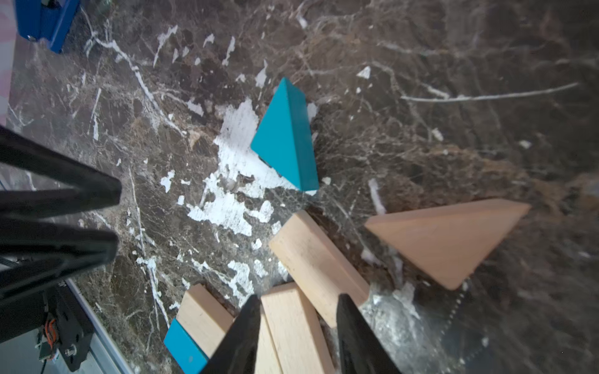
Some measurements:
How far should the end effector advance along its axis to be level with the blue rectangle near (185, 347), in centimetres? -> Estimated 3.6 cm.
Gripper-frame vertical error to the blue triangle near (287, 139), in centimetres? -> For the arm to point straight at the blue triangle near (287, 139), its up/down shift in the end effector's frame is 6.0 cm up.
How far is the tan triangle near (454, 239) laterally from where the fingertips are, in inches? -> 2.4 in right, roughly.
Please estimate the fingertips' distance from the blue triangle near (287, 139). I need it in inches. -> Distance is 3.0 in.
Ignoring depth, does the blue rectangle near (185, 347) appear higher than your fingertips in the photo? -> No.
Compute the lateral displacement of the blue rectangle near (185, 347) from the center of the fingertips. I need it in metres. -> Roughly 0.093 m left for the blue rectangle near (185, 347).
